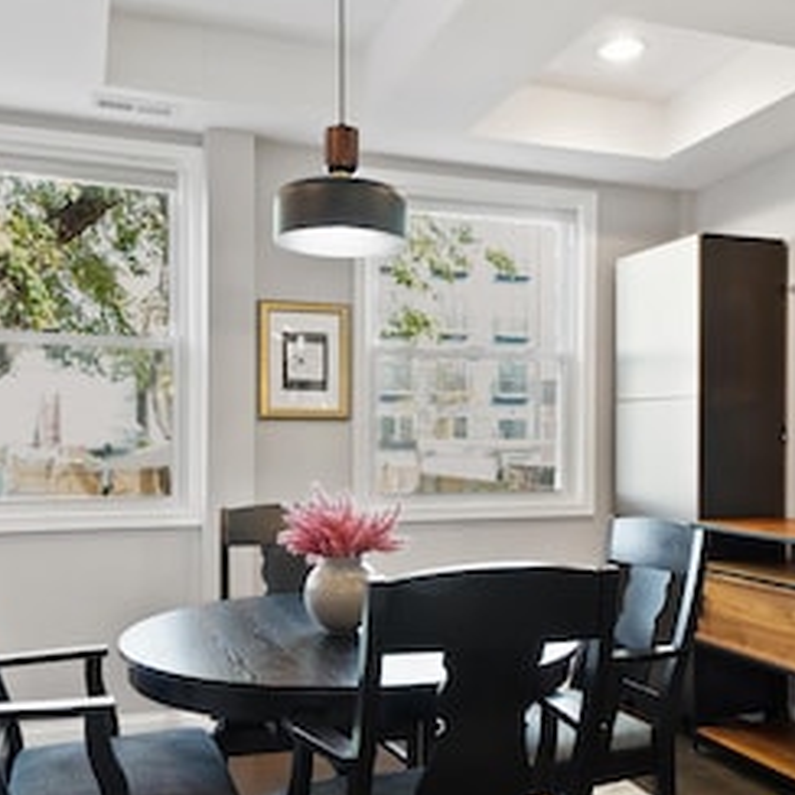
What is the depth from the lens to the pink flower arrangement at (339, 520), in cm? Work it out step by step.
Opposite edges: (283, 516), (399, 547)
Physical size across the view ≈ 30.6 cm
Size in pixels = √((399 - 283)² + (547 - 516)²) = 120 px
Focal length ≈ 1000 px
Distance = focal length × physical size / size in pixels = 1000 × 30.6 / 120 = 255.0 cm
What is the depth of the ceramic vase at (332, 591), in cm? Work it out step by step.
Opposite edges: (335, 557), (335, 635)
Physical size across the view ≈ 19.8 cm
Size in pixels = 635 - 557 = 78 px
Distance = focal length × physical size / size in pixels = 1000 × 19.8 / 78 = 253.8 cm
